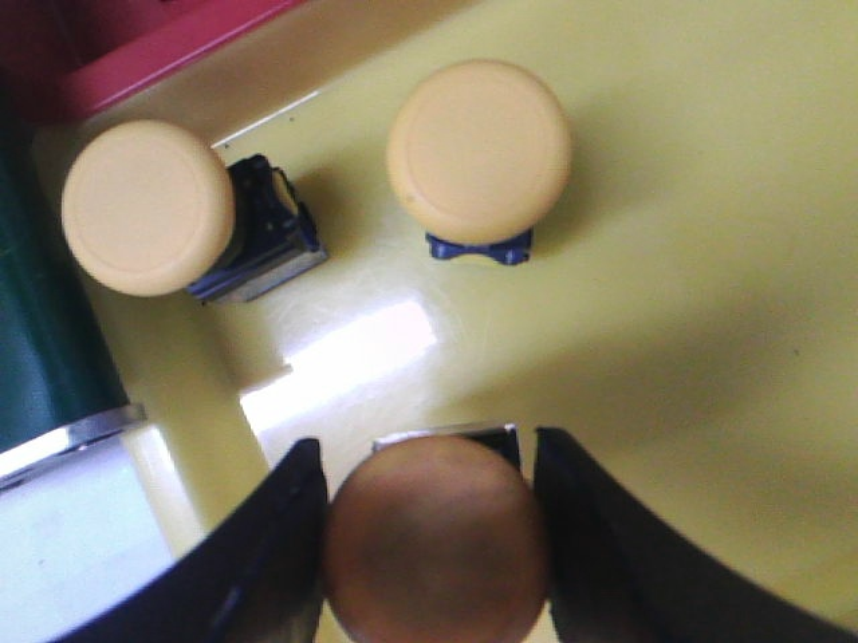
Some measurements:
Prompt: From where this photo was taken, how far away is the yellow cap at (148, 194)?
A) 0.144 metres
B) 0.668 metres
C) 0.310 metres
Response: A)

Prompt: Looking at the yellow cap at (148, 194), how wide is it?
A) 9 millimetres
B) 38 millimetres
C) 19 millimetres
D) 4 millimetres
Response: B)

